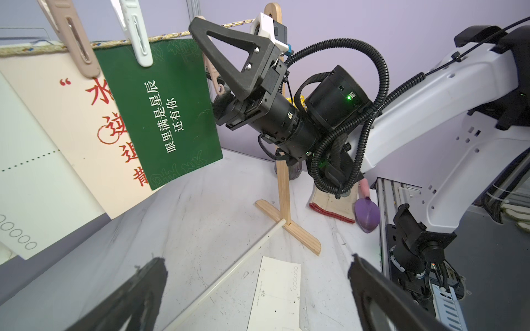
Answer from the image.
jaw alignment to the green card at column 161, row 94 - left: 10.7 centimetres, up: 5.9 centimetres
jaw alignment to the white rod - left: 10.6 centimetres, down: 31.5 centimetres
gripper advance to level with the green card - 14.7 centimetres
